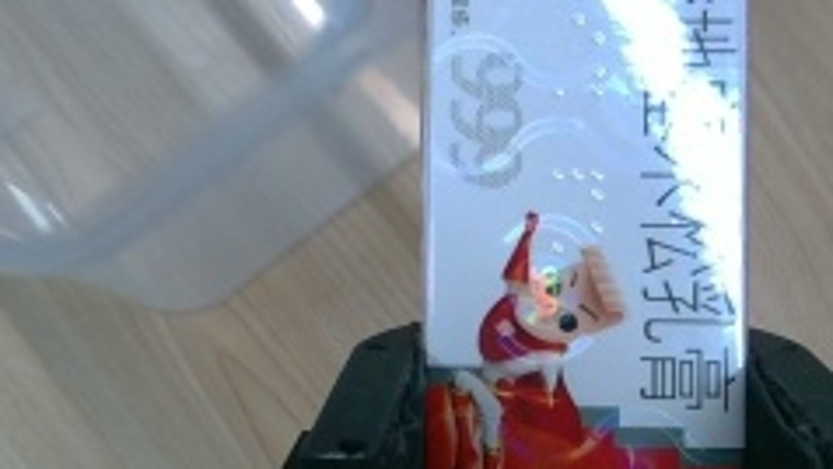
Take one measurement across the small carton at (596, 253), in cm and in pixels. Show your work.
Actual size ≈ 3.8 cm
Opposite edges: (428, 253), (743, 253)
Size in pixels = 743 - 428 = 315 px
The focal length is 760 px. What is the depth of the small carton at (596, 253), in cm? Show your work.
Distance from the camera = focal length * actual size / size in pixels = 760 * 3.8 / 315 = 9.2 cm
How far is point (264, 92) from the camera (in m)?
0.27
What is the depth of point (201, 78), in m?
0.27
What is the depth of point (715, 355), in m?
0.09
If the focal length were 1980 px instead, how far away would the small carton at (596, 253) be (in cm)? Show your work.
Distance from the camera = focal length * actual size / size in pixels = 1980 * 3.8 / 315 = 23.9 cm
